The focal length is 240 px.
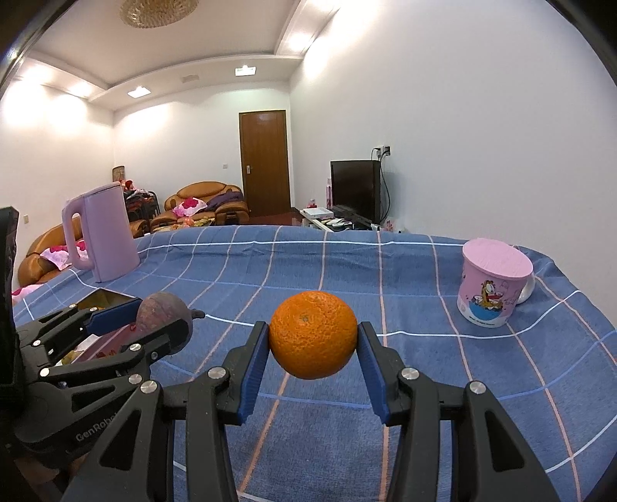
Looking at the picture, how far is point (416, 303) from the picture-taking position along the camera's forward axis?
291mm

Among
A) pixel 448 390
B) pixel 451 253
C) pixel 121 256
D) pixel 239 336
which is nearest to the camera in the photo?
pixel 448 390

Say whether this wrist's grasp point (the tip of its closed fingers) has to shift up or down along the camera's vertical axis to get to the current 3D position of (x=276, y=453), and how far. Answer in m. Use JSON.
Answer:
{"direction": "down", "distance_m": 0.096}

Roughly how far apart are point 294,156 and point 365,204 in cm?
292.5

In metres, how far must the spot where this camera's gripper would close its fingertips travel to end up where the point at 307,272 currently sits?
0.243

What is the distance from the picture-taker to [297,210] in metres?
4.425

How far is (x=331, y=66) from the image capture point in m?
1.879

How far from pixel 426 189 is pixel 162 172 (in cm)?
426.3

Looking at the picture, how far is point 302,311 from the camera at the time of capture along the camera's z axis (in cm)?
11.0

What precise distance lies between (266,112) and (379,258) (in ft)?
14.748

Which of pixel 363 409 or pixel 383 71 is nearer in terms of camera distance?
pixel 363 409

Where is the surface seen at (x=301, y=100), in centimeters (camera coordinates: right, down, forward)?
(-15.0, -256.1, 302.2)

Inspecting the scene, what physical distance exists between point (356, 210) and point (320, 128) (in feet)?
5.014

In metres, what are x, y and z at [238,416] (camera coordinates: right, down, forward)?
(-0.023, 0.048, 0.061)

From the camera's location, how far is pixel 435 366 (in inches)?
7.45

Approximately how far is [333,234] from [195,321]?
0.831 ft

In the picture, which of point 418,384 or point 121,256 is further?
point 121,256

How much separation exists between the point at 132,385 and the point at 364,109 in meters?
2.080

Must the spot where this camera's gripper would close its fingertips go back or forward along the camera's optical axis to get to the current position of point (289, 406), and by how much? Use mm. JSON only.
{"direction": "forward", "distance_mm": 38}

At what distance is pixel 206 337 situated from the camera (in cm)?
24.8

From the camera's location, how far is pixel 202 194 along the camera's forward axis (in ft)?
11.590

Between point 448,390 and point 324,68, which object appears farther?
point 324,68

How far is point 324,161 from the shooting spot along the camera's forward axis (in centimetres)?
267.7

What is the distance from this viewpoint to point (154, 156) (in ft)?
10.823

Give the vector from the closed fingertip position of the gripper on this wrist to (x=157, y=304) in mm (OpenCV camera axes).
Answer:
(-109, -9, 10)

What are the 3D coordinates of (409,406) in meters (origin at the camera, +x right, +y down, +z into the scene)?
(0.031, 0.045, 0.061)

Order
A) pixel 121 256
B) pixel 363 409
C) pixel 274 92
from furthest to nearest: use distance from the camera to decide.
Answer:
pixel 274 92 > pixel 121 256 > pixel 363 409
